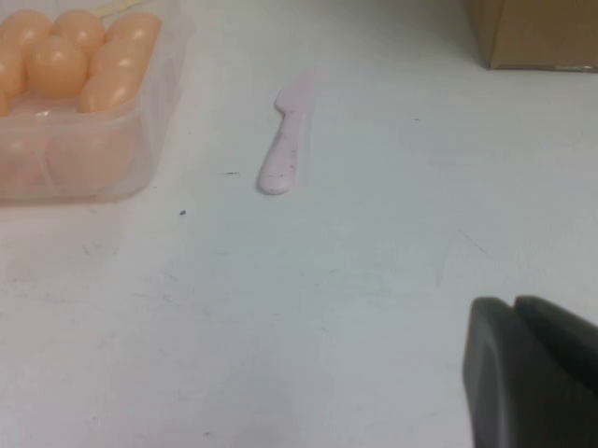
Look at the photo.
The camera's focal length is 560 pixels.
- camera range to the surface at (414, 392): 24.5 centimeters
- nearest pick (the surface at (254, 256), the surface at (398, 433)): the surface at (398, 433)
- the surface at (461, 180) depth value: 35.5 centimeters
- distance camera to the surface at (159, 301): 29.0 centimeters
- the surface at (159, 301) to the surface at (429, 170) dist: 18.9 centimeters
